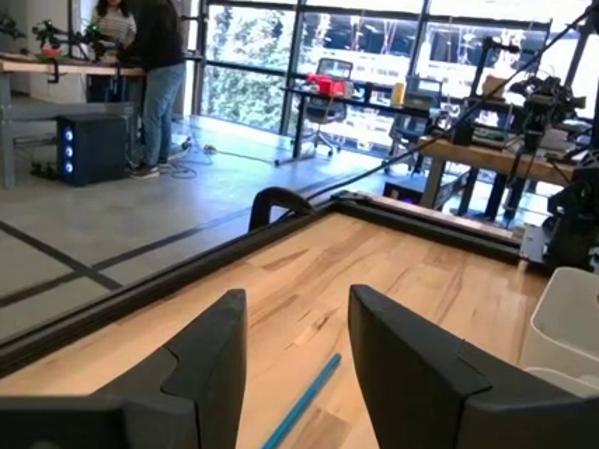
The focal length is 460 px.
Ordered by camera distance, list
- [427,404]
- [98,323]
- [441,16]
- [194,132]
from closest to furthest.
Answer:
[427,404], [98,323], [441,16], [194,132]

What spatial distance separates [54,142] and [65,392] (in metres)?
3.946

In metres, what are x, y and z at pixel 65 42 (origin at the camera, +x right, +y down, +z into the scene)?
(-1.914, -1.487, 3.536)

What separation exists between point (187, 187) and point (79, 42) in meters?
1.431

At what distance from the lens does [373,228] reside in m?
0.778

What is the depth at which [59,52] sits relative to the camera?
3435 mm

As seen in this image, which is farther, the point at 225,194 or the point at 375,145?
the point at 375,145

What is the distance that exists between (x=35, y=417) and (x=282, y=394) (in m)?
0.343

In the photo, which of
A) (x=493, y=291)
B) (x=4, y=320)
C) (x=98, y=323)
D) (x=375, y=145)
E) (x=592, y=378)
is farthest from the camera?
(x=375, y=145)

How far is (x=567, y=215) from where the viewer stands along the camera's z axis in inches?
26.63

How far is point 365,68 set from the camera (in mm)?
4647

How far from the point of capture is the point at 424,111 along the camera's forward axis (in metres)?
4.434

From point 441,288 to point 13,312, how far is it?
1.841 metres

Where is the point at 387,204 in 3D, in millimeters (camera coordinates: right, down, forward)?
(163, -38, 874)

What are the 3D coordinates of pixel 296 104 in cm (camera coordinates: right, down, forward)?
(-4.4, -133.2, 508.8)

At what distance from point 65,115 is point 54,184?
21.06 inches

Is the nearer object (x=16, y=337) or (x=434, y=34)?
(x=16, y=337)

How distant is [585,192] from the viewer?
65.2cm

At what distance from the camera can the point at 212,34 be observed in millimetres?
5165

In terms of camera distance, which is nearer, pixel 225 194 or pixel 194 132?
pixel 225 194

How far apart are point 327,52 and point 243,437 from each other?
15.909 ft

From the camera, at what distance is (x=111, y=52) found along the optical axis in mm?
3449

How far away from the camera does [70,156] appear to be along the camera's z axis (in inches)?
130.80
